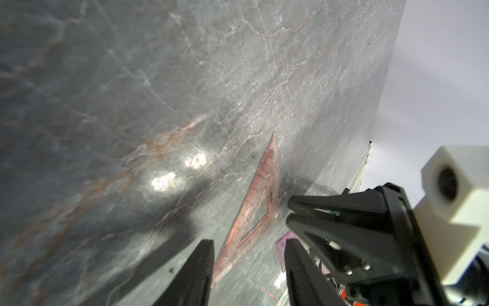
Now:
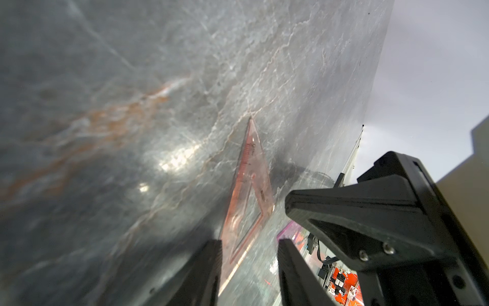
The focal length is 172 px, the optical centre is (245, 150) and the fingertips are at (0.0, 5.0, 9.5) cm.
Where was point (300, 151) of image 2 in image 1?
[299, 166]
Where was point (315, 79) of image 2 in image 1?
[313, 105]
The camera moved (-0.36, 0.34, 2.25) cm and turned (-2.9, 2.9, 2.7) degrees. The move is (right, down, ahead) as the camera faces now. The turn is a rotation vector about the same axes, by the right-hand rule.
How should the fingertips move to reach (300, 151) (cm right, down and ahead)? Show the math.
Same point in image 1: (299, 166)
Lens distortion: small
Corrected for the turn = (299, 166) rotated by (2.9, -2.9, -2.7) degrees = (290, 155)
Parallax in x = 290 − 300 = -10 px
Pixels from centre = 290 − 245 = 45 px
Depth = (focal length × move right − pixels from centre × move ahead) ÷ parallax = (172 × (-0.36) − 45 × 2.25) ÷ (-10) = (-61.92 − 101.25) ÷ (-10) = -163.17 ÷ (-10) = 16.3 cm
Right of the camera = (x − centre x) × depth ÷ focal length = (300 − 245) × 16.3 ÷ 172 = 5.2 cm
Down from the camera = (y − centre y) × depth ÷ focal length = (151 − 150) × 16.3 ÷ 172 = 0.1 cm
Offset = (right, down, depth) − fingertips = (5.2, 0.1, 16.3) − (0.0, 5.0, 9.5) = (5.2, -4.9, 6.8) cm
Between the fingers? no
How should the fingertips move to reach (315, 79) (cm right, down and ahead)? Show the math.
Same point in image 1: (313, 105)
Lens distortion: small, but non-square pixels can throw off triangulation
Depth ≈ 14.1 cm
Right of the camera ≈ 5.7 cm
Down from the camera ≈ -5.5 cm
Offset = (right, down, depth) − fingertips = (5.7, -5.5, 14.1) − (0.0, 5.0, 9.5) = (5.7, -10.5, 4.6) cm
Between the fingers? no
